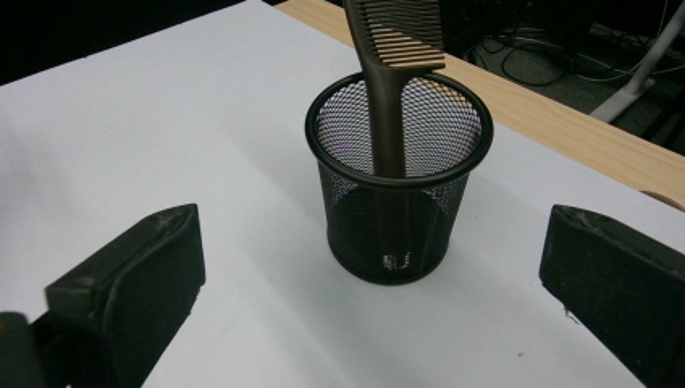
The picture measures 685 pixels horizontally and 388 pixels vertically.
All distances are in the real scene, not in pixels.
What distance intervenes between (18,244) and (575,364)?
1.221ft

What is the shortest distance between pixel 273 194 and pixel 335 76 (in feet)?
0.551

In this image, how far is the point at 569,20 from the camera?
142.7 cm

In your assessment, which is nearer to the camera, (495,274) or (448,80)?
(448,80)

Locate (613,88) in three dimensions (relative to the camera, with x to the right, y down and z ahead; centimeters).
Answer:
(108.9, -42.2, 139.8)

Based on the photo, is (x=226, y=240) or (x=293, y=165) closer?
(x=226, y=240)

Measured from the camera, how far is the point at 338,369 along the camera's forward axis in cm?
19.1

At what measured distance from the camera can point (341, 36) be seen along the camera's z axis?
18.37 inches

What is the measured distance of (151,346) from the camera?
65 millimetres

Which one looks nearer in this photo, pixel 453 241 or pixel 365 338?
pixel 365 338

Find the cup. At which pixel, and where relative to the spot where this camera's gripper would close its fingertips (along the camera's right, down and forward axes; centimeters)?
(396, 186), offset (1.4, -0.9, 3.5)

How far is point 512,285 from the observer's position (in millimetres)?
215

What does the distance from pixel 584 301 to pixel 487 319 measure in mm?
138

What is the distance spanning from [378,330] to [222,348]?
0.091m

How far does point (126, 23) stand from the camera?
0.881 m

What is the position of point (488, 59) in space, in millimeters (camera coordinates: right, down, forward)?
(666, -609, 1586)

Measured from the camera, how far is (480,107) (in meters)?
0.171

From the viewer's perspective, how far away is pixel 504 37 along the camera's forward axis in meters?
1.695
